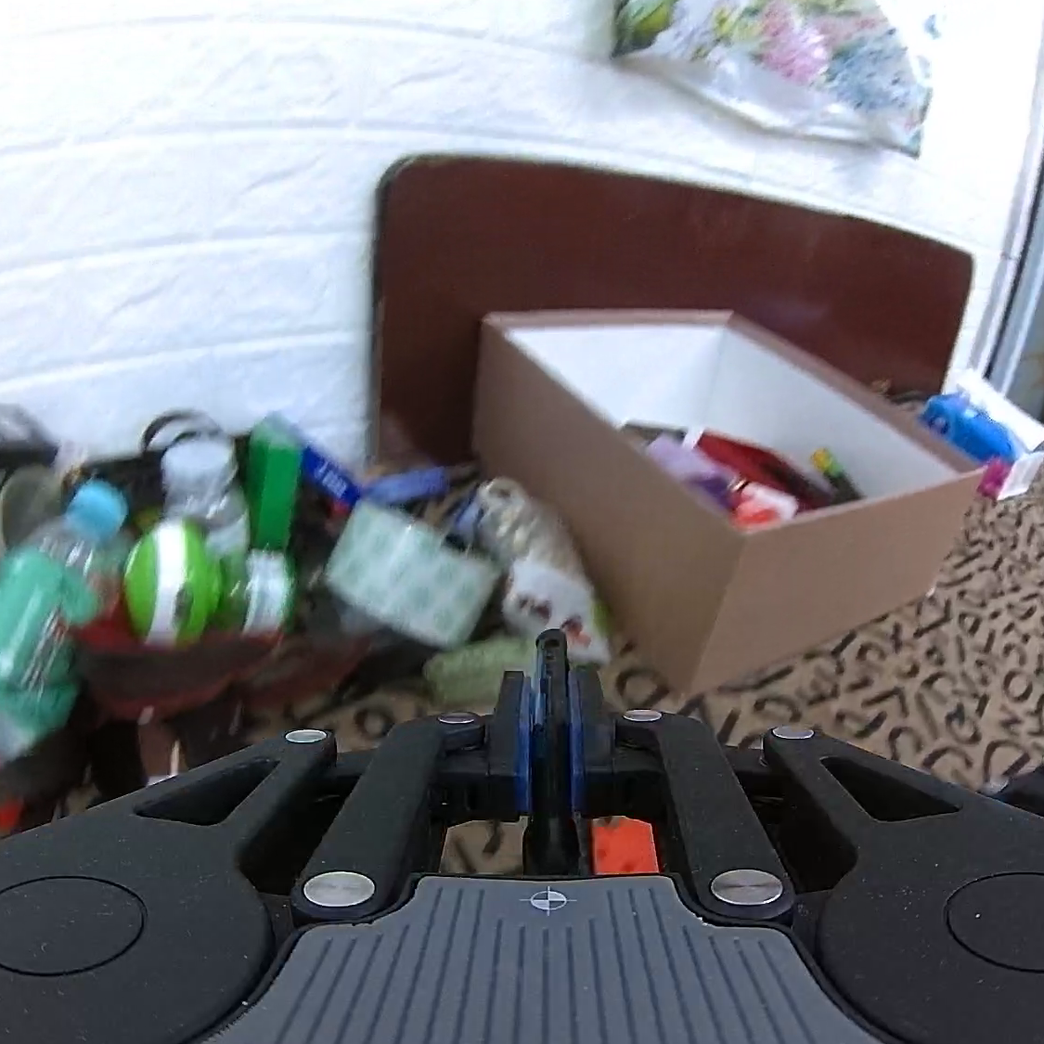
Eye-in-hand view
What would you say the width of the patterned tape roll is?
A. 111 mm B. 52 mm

B.

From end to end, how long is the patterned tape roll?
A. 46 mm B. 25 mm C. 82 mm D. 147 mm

C.

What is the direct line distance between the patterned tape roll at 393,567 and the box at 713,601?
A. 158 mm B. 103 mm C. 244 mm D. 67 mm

A.

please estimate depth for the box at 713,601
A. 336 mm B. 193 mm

A.

